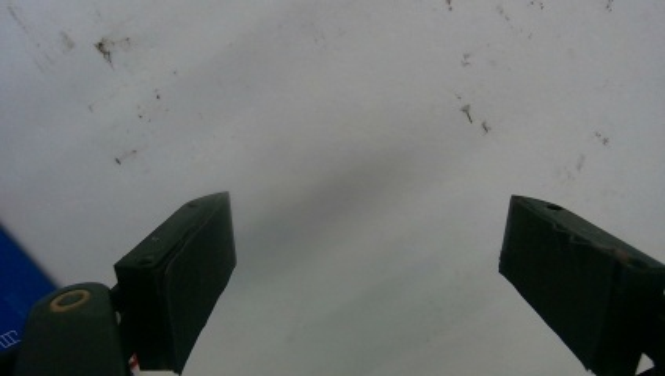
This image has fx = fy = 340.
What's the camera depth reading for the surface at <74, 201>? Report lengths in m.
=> 0.142 m
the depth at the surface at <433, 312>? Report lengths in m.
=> 0.159 m
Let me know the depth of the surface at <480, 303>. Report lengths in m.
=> 0.159 m
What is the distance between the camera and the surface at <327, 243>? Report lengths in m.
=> 0.150 m
